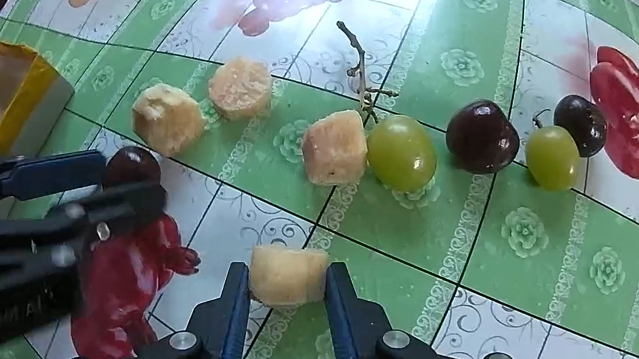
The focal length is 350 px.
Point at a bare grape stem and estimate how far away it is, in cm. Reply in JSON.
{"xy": [367, 94], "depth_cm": 15.0}
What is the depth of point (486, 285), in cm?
11.2
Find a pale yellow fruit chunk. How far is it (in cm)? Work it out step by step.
Position in the image: (169, 122)
Endpoints: (144, 141), (189, 95)
Size in pixels = sqrt((189 - 144)^2 + (141 - 95)^2) = 64 px
Real size: about 2.9 cm
Depth = focal length * real size / size in pixels = 350 * 2.9 / 64 = 15.9 cm
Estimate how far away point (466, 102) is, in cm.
13.9
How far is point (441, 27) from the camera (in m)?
0.156
